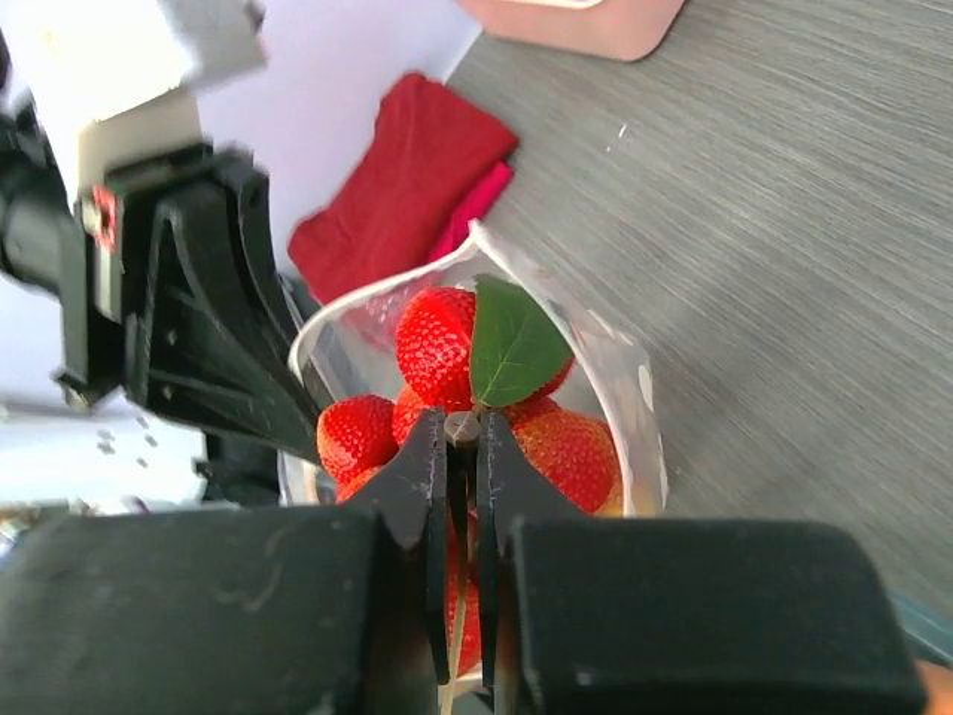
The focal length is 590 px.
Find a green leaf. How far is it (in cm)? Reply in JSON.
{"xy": [517, 353], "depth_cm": 15.6}
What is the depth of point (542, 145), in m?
0.523
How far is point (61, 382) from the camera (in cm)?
21.4
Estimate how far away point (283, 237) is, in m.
0.720
